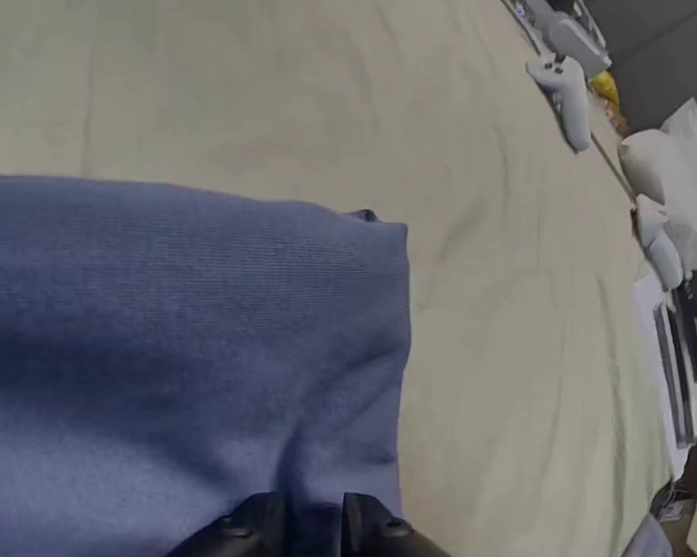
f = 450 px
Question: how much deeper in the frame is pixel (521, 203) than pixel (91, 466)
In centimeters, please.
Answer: Approximately 21.5 centimetres.

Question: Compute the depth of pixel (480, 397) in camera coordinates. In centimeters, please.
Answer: Approximately 19.8 centimetres.

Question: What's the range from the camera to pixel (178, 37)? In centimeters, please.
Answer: Approximately 17.3 centimetres.

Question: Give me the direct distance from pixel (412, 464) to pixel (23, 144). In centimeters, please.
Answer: Approximately 18.0 centimetres.

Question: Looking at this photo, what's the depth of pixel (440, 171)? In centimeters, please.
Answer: Approximately 25.1 centimetres.

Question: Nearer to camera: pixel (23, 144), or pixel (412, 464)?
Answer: Pixel (23, 144).

